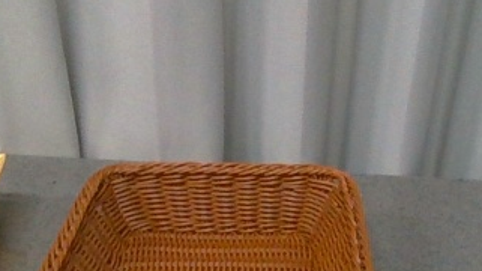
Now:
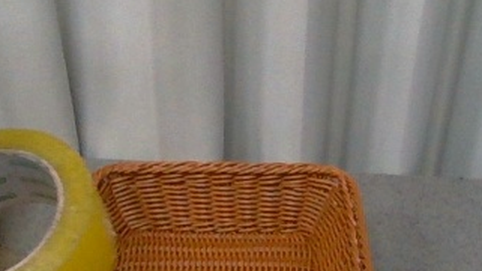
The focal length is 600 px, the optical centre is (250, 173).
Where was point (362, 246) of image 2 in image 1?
[363, 246]
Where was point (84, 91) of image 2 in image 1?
[85, 92]
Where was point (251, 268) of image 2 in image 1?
[251, 269]
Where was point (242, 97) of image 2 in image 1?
[242, 98]
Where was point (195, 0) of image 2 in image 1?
[196, 2]
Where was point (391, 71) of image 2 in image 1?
[391, 72]
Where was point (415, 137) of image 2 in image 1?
[414, 138]
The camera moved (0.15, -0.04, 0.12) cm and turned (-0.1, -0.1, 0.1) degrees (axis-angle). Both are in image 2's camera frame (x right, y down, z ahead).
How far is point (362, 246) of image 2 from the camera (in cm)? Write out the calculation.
Same point in image 1: (363, 246)
Lens distortion: small
With the camera's turn undone = (363, 246) rotated by (0.1, 0.1, -0.1) degrees = (364, 245)
Disparity in x = 364 - 362 = 2 px, too small to triangulate
Depth: about 46.1 cm
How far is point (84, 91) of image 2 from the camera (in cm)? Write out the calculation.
Same point in image 1: (85, 92)
Lens distortion: small
With the camera's turn undone = (85, 92) rotated by (0.1, 0.1, -0.1) degrees = (86, 91)
Disparity in x = 86 - 84 = 2 px, too small to triangulate
Depth: about 69.1 cm
